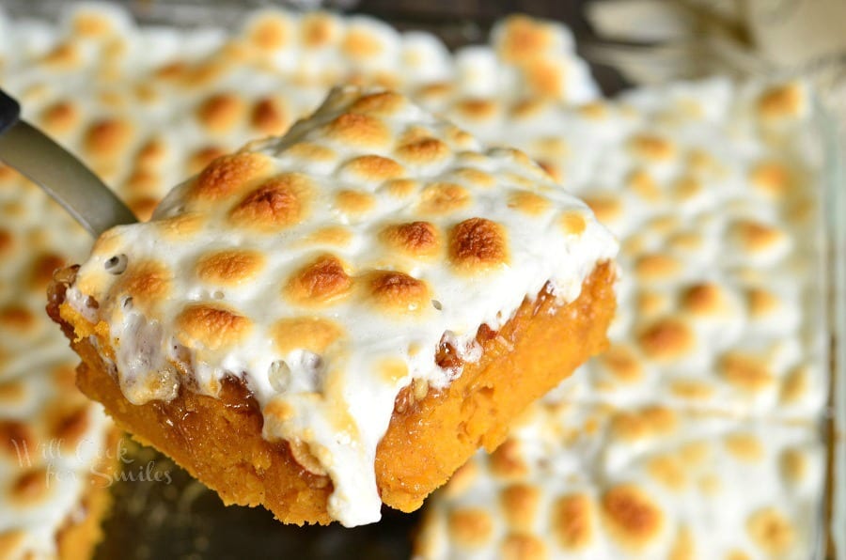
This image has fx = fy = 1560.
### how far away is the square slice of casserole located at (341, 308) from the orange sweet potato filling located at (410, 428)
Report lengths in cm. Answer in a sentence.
They're about 2cm apart.

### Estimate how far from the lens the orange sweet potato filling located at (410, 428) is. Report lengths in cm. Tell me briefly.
About 25cm.

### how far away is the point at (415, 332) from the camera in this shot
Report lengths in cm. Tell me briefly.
About 25cm.

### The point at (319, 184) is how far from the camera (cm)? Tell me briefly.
Maybe 27cm.

